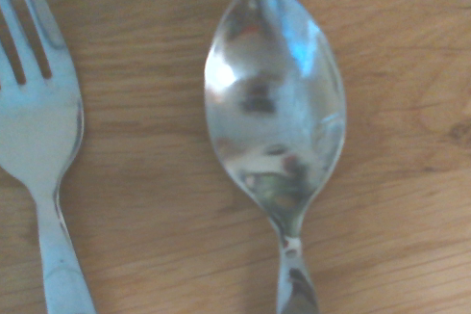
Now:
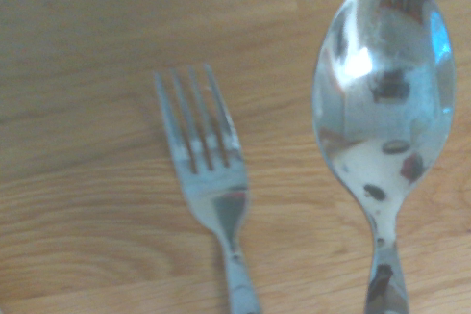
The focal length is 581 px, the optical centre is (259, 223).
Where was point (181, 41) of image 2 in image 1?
out of view
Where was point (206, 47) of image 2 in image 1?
out of view
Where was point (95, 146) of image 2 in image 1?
out of view
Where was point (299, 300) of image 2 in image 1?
[163, 287]
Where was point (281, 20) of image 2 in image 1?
out of view
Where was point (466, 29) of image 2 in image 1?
out of view
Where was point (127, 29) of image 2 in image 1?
out of view
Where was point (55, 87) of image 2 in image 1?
out of view
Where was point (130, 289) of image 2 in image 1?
out of view
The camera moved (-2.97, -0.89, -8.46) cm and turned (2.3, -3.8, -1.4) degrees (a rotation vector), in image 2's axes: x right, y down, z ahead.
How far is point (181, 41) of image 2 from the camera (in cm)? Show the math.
Match in image 1: out of view, so can't triangulate
Depth by eye ≈ 21.1 cm
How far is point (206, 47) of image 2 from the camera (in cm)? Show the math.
Match in image 1: out of view, so can't triangulate
Depth by eye ≈ 21.4 cm
